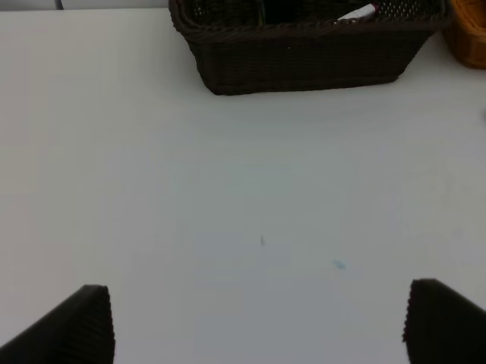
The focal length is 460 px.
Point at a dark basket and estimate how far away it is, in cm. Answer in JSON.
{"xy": [304, 52], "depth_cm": 48.4}
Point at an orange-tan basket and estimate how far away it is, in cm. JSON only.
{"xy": [472, 29], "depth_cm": 53.1}
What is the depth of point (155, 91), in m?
0.537
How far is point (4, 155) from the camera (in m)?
0.470
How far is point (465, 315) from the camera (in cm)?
9.7
